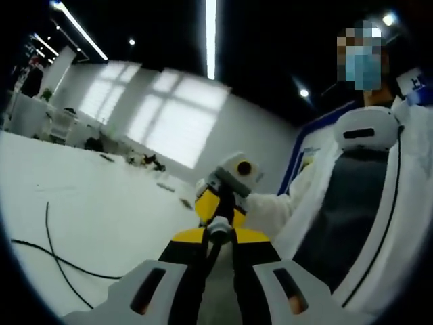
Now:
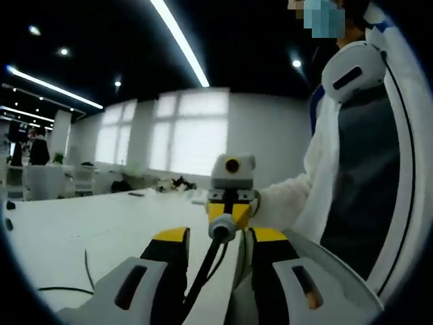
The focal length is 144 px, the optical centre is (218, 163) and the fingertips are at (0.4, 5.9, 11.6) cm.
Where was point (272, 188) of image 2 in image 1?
[256, 197]
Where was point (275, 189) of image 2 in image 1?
[258, 199]
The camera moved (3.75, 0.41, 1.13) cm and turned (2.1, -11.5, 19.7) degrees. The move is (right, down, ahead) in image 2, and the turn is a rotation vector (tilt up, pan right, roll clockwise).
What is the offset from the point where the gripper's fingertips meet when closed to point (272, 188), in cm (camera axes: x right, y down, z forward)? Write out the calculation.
Match in image 1: (256, 197)
Lens distortion: too large to triangulate
Estimated depth ≈ 33.9 cm
Right of the camera ≈ 13.7 cm
Down from the camera ≈ 6.2 cm
Offset = (right, down, depth) - fingertips = (13.7, 6.2, 33.9) - (0.4, 5.9, 11.6) = (13.3, 0.3, 22.3) cm
Between the fingers? no
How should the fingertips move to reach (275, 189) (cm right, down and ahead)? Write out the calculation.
Match in image 1: (258, 199)
Lens distortion: too large to triangulate
Estimated depth ≈ 33.7 cm
Right of the camera ≈ 14.4 cm
Down from the camera ≈ 6.4 cm
Offset = (right, down, depth) - fingertips = (14.4, 6.4, 33.7) - (0.4, 5.9, 11.6) = (14.0, 0.5, 22.1) cm
Between the fingers? no
